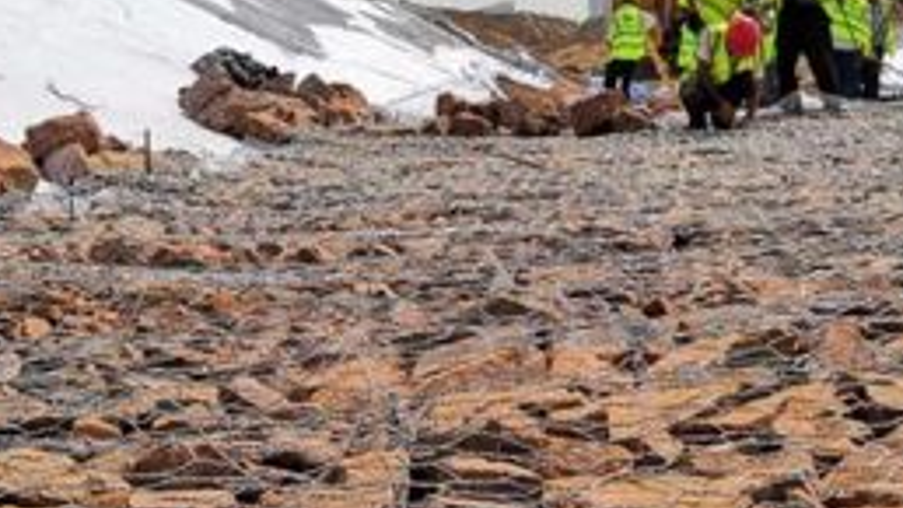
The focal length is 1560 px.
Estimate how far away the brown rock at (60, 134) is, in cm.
732.8
